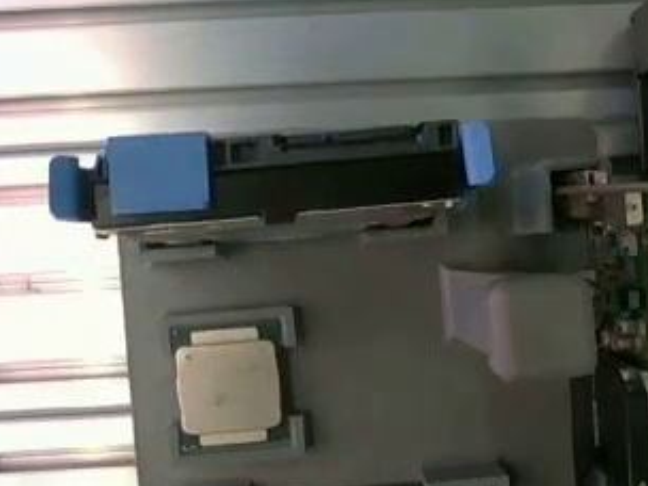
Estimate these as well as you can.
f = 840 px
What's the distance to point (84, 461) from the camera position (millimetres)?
380 mm

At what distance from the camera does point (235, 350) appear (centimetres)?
36 cm

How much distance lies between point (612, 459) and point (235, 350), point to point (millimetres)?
157 mm

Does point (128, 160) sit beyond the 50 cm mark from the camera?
No

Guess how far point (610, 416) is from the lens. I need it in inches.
12 in

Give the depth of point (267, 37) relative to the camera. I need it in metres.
0.38 m

